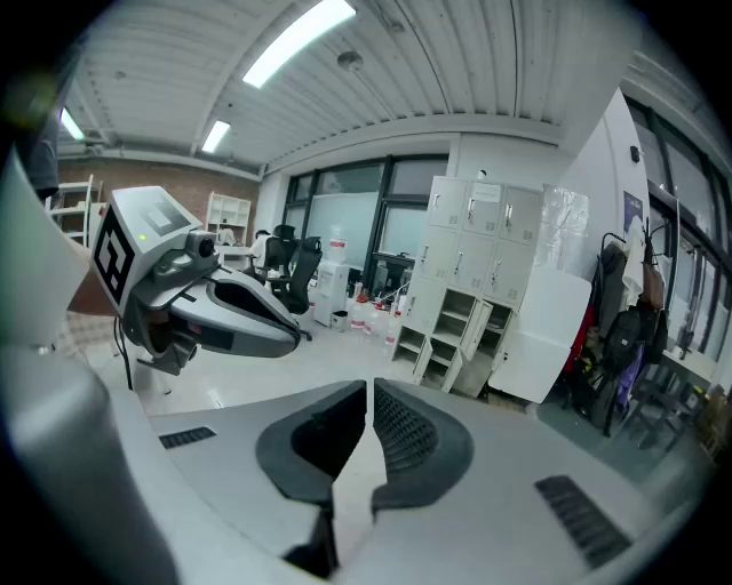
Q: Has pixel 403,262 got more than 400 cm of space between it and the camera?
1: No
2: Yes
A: 1
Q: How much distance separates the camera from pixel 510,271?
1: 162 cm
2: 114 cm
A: 2
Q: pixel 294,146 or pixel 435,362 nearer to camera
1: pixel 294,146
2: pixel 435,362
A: 2
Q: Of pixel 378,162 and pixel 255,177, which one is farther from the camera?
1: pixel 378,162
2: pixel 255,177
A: 2
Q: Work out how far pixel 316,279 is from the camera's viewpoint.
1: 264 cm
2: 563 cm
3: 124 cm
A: 1
